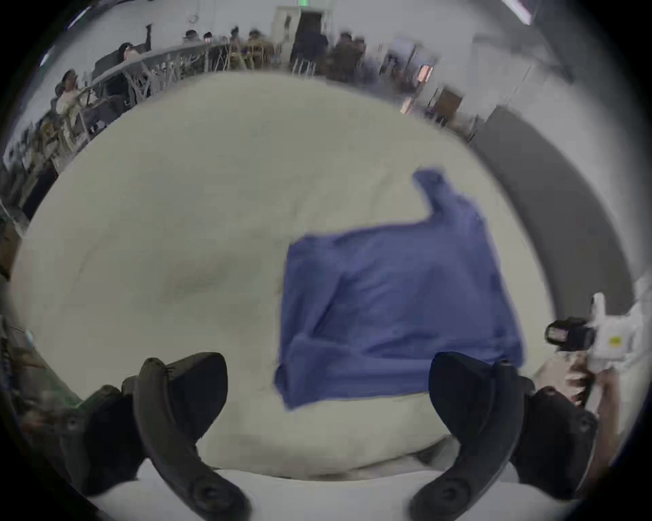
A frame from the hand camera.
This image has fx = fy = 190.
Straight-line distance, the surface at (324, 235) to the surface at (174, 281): 22.0 cm.
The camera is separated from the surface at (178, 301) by 18.0 cm.
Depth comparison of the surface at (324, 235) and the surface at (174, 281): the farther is the surface at (324, 235).
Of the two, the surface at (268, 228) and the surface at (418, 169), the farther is the surface at (418, 169).
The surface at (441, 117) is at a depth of 355.9 cm.
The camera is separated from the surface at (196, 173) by 27.0 cm.
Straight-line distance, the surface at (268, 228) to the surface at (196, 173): 18.5 cm.
